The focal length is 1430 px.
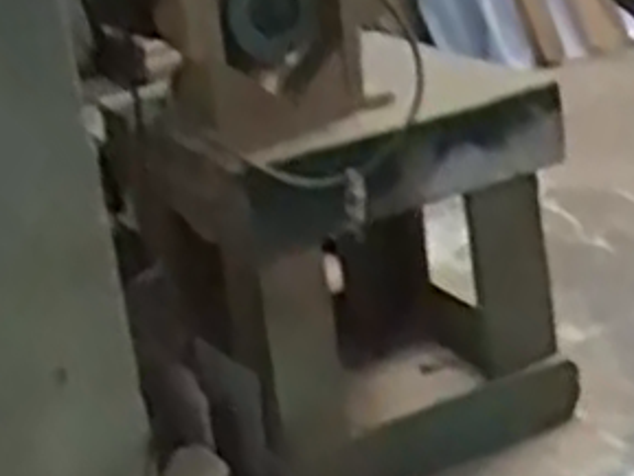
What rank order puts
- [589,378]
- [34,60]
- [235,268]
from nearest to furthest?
1. [34,60]
2. [235,268]
3. [589,378]

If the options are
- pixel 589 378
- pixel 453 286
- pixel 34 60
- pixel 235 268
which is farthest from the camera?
pixel 453 286

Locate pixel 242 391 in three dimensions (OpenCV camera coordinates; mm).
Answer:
(-93, 191, 1784)

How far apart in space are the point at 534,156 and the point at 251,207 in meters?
0.432

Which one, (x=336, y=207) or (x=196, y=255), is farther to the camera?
(x=196, y=255)

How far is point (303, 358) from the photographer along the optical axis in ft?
5.414

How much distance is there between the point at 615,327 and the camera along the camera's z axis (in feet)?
6.755

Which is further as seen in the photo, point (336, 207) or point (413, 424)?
point (413, 424)

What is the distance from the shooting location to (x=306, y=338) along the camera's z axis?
1.640 meters

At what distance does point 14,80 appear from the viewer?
1.292 meters

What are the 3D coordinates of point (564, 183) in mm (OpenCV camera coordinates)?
(469, -104, 2683)

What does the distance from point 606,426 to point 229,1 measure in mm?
715

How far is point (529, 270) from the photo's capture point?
5.887 ft

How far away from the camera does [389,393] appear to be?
1952mm

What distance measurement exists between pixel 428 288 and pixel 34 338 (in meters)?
0.836

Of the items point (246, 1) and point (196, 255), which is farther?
point (196, 255)

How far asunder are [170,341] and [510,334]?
1.394ft

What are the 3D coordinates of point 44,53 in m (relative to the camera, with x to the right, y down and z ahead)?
(-0.248, -0.168, 1.307)

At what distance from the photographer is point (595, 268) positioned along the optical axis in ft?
7.502

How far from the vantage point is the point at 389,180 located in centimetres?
162.3

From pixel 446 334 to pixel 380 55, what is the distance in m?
0.574

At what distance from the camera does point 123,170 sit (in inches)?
67.10

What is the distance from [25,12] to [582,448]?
2.886 ft
